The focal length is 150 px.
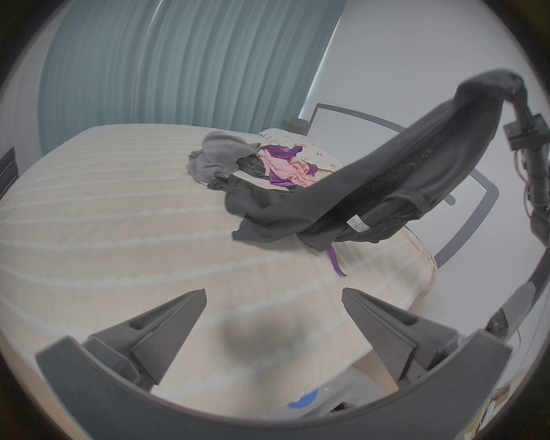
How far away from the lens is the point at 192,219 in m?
0.286

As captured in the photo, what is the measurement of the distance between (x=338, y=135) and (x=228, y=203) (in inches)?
41.58

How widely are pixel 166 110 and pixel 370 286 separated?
187.2 cm

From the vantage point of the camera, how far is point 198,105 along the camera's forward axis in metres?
1.100

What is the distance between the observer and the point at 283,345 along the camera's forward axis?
0.542 ft

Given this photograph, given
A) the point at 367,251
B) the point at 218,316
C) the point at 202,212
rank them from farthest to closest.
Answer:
the point at 367,251 > the point at 202,212 > the point at 218,316

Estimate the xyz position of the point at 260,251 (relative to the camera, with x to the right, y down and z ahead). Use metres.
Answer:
(-0.026, 0.060, 0.284)

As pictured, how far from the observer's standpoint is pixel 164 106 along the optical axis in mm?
981

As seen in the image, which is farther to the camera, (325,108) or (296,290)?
(325,108)

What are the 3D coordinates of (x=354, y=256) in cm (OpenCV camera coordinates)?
(20.7, 9.5, 35.0)

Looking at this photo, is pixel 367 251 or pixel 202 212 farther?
pixel 367 251

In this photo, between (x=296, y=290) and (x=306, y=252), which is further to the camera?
(x=306, y=252)

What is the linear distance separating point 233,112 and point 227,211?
144.2 centimetres

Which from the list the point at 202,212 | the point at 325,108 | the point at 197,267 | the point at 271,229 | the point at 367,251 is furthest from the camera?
the point at 325,108

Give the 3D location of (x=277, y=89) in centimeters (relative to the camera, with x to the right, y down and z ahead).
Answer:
(2.8, -135.1, 123.3)

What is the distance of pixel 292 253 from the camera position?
303mm

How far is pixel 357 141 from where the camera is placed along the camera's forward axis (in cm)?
83.9

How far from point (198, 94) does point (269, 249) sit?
159.4cm

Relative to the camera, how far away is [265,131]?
1.179 metres

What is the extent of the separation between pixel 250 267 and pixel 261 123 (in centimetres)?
167.4

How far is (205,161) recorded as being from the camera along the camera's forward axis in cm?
37.6

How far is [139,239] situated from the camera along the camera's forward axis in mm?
207

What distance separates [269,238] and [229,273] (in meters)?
0.098
